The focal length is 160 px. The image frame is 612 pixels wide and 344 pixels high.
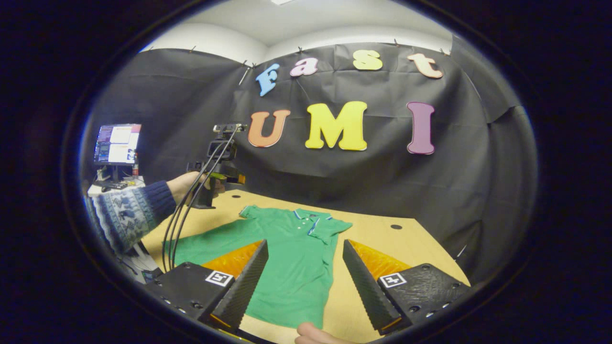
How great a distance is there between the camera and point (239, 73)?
1.082 metres

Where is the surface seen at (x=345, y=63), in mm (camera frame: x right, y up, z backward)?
(257, 854, -730)

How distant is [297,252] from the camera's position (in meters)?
0.342

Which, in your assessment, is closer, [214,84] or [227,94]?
[214,84]

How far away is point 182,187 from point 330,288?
0.383 meters

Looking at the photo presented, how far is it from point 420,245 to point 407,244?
0.057m

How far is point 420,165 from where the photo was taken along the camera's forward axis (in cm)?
59.9

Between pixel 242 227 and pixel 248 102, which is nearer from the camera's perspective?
pixel 242 227

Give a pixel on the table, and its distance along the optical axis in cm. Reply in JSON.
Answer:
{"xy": [420, 243], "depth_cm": 36.5}

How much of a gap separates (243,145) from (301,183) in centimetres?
52.1

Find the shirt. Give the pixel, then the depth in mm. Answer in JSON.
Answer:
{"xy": [291, 253], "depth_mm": 337}

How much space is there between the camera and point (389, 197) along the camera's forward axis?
0.696 metres

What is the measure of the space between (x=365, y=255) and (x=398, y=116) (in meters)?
0.770

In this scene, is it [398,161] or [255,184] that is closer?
[398,161]

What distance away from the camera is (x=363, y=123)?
0.707 metres

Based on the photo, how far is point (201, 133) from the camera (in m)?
0.817

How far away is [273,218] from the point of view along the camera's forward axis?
56.1 cm

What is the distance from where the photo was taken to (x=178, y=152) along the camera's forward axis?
789mm

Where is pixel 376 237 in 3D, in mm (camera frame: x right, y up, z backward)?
(240, -243, -453)
